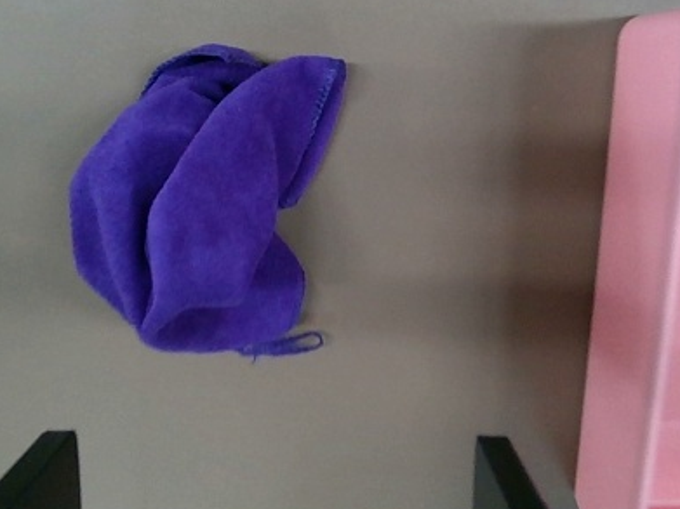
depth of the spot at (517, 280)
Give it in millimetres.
The spot at (517, 280) sits about 389 millimeters away.
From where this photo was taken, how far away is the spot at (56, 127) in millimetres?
It's 356 millimeters away.
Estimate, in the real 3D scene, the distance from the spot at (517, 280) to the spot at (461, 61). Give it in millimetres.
Best guess: 129 millimeters.
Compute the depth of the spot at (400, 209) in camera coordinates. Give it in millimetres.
Close to 374 millimeters.
